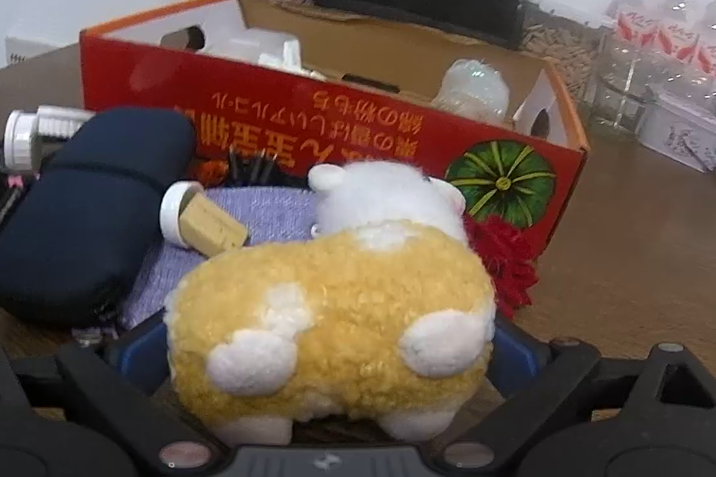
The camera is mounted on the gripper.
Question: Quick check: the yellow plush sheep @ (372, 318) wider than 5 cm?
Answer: Yep

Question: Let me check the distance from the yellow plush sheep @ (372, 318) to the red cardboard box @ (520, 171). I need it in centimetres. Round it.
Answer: 16

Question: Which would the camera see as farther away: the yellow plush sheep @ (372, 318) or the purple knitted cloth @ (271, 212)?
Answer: purple knitted cloth

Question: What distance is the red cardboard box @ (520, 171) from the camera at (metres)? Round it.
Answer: 0.24

